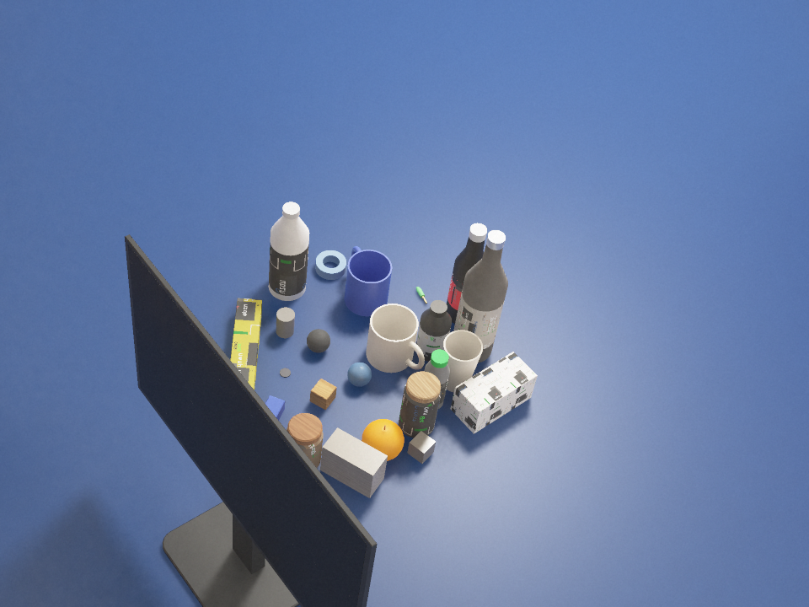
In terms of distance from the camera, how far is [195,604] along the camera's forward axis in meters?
2.070

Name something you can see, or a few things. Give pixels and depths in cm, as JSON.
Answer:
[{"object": "bottle", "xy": [288, 255], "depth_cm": 237.1}, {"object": "cube", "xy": [421, 447], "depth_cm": 225.8}]

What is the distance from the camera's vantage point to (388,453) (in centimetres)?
222.9

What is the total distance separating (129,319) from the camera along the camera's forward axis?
2.406 metres

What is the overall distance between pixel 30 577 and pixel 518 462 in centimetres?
82.3

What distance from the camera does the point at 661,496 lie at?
2283 millimetres

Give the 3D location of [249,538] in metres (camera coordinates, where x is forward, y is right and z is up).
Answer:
(2.028, -0.236, -0.357)

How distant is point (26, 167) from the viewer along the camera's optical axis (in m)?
2.617

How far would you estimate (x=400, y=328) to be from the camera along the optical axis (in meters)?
2.417

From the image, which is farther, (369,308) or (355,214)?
(355,214)

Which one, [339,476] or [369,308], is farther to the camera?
[369,308]

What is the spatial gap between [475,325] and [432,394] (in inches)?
7.11

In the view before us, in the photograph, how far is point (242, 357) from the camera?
91.66 inches

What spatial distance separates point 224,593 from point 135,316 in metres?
0.457

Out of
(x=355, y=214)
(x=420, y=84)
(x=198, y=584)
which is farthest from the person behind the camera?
(x=420, y=84)

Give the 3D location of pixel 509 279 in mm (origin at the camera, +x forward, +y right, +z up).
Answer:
(2559, 201, 46)

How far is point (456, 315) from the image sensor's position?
2458mm

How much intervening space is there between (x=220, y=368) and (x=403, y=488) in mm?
578
